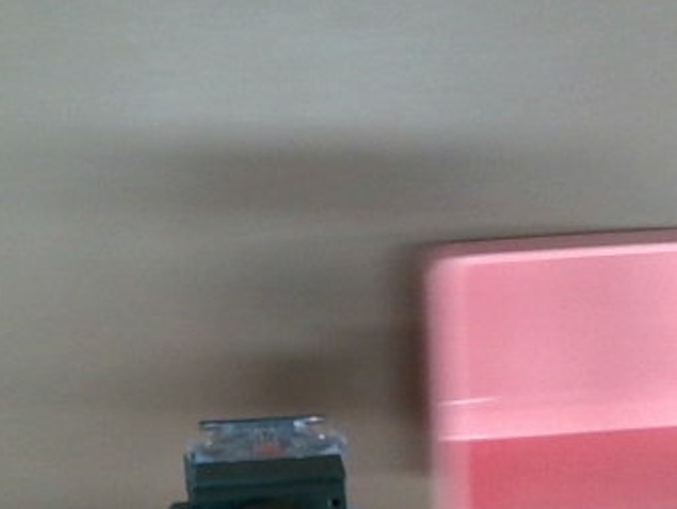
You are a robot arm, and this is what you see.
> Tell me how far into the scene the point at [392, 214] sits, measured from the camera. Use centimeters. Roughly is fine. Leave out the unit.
34
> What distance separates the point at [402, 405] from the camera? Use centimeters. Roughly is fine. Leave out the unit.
35
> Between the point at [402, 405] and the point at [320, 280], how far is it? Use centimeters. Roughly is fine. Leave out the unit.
7
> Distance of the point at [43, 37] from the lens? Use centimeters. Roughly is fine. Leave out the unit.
32
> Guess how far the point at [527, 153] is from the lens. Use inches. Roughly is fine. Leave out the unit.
13
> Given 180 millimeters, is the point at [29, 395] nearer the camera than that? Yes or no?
No.
